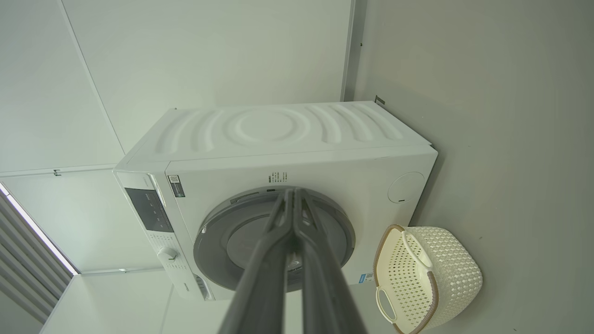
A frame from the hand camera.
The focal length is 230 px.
### Tell me which of the basket at pixel <440, 274> and the machine at pixel <278, 138> sits nearer to the lens.
basket

### How far off is the surface at <367, 252> from whoever took this picture in millimeters? A rough figure will do.
754

### Okay, the surface at <59, 46> versus the surface at <513, 22>: which one's closer to the camera?
surface at <513, 22>

### From the camera, how far is the surface at <477, 148> in millimeters? A rough figure will do.
488

### is the camera less than 300 mm away from the surface at <439, 175>
True or false?
False

### Depth comparison between the surface at <392, 134> and the surface at <282, 110>: which is farther?
surface at <282, 110>

